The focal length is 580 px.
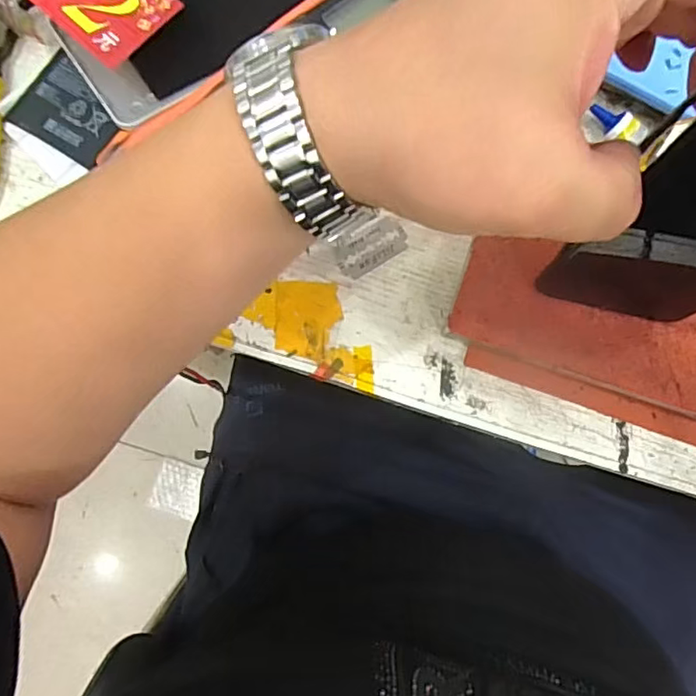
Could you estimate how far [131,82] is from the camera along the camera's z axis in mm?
310

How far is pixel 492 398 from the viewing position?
1.024ft

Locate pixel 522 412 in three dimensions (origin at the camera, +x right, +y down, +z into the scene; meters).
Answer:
(0.096, 0.035, 0.311)

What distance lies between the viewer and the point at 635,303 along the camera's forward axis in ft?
0.947

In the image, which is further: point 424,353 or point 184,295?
point 424,353

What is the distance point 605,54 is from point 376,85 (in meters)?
0.059

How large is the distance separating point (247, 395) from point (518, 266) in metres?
0.289

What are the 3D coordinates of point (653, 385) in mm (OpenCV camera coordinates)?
(153, 19, 282)

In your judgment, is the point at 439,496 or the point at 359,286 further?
the point at 439,496

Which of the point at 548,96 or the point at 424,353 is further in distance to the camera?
the point at 424,353

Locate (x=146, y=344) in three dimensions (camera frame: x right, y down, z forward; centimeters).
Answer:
(-7.2, -0.2, 21.2)

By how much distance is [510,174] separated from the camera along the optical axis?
0.491 feet

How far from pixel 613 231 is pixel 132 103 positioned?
10.20 inches

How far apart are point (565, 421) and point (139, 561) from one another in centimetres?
95.5

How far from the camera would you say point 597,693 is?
0.270 m

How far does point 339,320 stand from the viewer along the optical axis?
31.8cm

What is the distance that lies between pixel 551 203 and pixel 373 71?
0.197 ft

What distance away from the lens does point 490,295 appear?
290 mm

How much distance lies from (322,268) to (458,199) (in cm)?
16.9

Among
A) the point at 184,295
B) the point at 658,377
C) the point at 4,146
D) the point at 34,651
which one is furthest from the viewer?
the point at 34,651

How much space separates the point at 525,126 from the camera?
14.5cm

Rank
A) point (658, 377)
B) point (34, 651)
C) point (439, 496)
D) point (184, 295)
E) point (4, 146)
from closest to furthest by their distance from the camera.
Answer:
point (184, 295)
point (658, 377)
point (4, 146)
point (439, 496)
point (34, 651)

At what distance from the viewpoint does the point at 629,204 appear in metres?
0.164
